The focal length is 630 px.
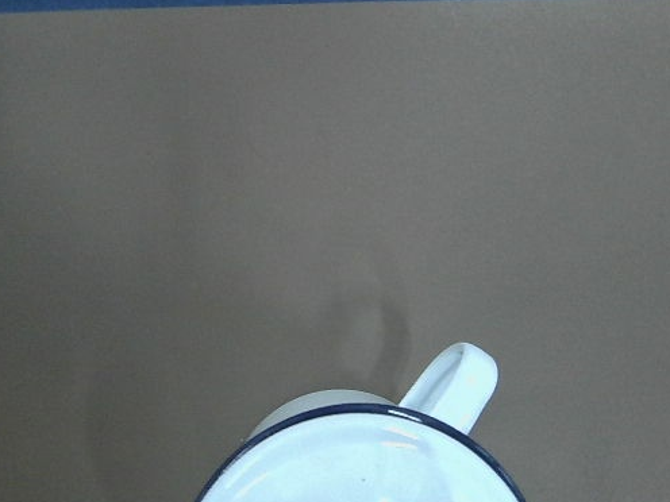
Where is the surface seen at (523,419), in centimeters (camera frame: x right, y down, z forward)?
(8.5, 7.6, 28.5)

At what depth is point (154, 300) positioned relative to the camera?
282mm

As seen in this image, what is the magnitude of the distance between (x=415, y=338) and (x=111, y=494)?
6.04 inches

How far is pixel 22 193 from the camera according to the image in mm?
284

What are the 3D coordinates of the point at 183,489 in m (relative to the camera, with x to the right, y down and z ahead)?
(-0.068, 0.107, 0.274)

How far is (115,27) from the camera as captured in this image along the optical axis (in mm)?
294

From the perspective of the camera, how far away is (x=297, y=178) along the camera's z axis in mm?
291

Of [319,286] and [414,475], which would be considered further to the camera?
[319,286]

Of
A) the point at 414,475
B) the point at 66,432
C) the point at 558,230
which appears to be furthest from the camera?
the point at 558,230

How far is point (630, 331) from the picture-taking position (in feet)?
0.955

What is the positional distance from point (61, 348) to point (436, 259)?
176mm

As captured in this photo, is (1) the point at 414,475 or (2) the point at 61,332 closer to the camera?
(1) the point at 414,475

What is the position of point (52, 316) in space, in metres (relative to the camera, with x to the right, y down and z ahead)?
(-0.128, 0.030, 0.279)

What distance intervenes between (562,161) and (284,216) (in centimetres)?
13.2

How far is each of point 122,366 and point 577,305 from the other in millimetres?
209

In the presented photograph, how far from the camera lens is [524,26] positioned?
0.996ft

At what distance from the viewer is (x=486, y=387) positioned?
8.45 inches

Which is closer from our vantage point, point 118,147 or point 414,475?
point 414,475

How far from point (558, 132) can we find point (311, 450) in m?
0.200

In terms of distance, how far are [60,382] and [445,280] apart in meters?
0.181

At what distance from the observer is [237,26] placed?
0.974 feet

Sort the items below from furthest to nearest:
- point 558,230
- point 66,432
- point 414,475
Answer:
point 558,230 > point 66,432 > point 414,475

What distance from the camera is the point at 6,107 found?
0.944ft
